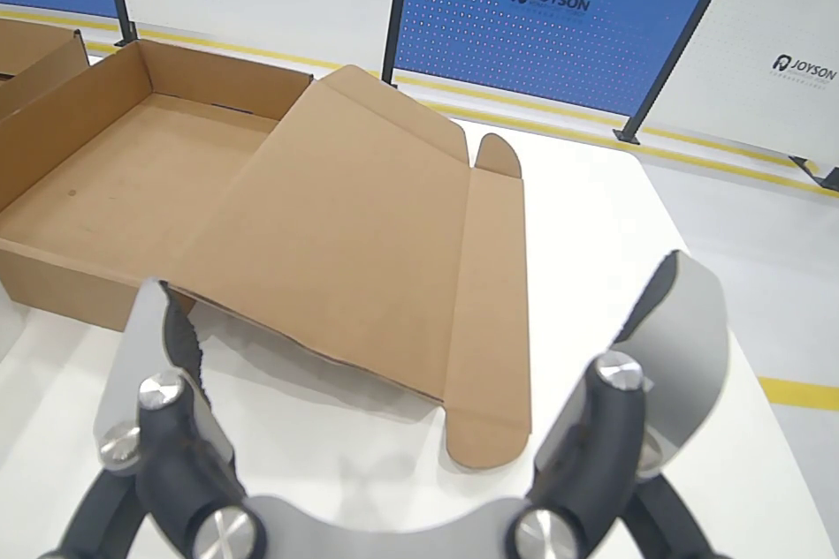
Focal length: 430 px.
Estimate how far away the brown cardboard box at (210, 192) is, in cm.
37.7
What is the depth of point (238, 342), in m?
0.309
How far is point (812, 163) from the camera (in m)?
2.600
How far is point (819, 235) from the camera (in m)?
2.063
